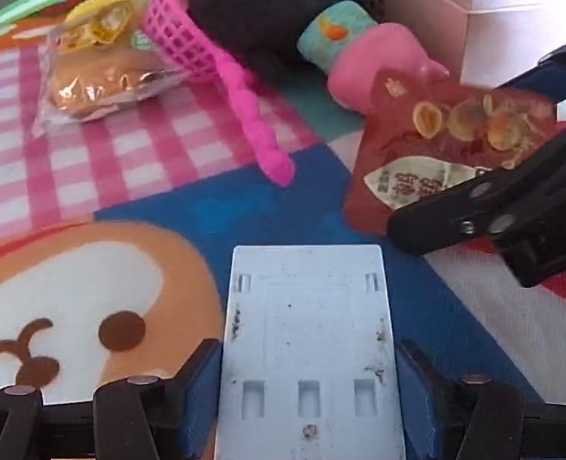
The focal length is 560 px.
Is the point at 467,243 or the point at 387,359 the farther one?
the point at 467,243

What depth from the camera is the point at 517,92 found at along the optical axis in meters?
0.210

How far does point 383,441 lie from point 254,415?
3.1 centimetres

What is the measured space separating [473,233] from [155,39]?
18.0cm

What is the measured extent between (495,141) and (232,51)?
0.138 meters

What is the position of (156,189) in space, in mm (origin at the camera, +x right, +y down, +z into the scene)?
(-53, -17, 231)

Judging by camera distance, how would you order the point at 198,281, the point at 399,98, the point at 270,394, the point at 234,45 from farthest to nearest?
the point at 234,45, the point at 399,98, the point at 198,281, the point at 270,394

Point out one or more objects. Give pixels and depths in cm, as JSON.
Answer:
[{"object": "bright cartoon play mat", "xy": [124, 146], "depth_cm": 25.3}, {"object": "flat pale blue plastic case", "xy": [307, 346], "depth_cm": 14.1}, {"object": "wrapped bun", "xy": [100, 85], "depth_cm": 25.3}]

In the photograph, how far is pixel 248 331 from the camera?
0.477 feet

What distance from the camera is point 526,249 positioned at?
135 millimetres

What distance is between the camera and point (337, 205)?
0.220m

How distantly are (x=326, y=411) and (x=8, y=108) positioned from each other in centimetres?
24.7

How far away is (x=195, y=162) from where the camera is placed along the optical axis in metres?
0.242

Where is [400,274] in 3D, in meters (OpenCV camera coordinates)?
(0.041, 0.016, 0.194)

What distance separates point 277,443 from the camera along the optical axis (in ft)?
0.407

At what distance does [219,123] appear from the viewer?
0.264m

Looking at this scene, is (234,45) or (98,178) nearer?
(98,178)

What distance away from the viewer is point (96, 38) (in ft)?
0.878
